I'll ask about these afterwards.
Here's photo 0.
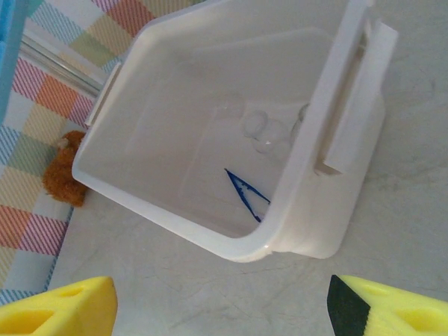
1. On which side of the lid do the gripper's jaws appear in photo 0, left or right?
right
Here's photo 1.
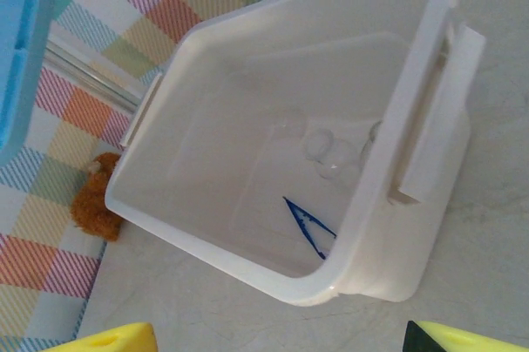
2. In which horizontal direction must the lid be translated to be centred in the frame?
right
